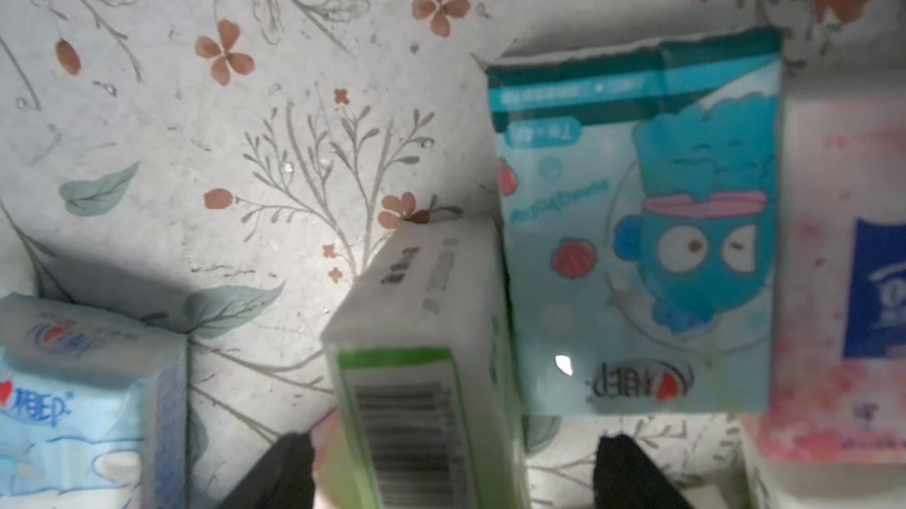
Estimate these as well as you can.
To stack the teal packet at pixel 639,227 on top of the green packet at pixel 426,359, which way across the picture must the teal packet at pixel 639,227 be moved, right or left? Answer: Left.
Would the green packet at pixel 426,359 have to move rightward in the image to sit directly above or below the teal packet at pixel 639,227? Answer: Yes.
